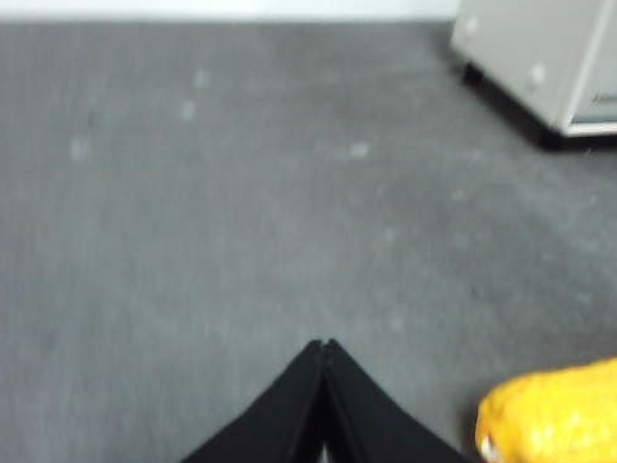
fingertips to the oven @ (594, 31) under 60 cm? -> Yes
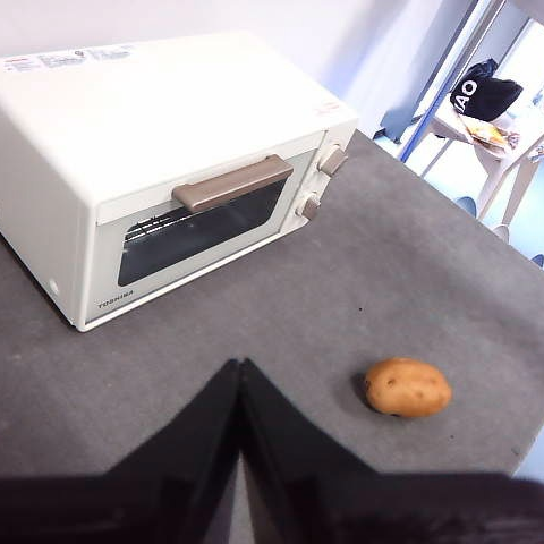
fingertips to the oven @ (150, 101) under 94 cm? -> Yes
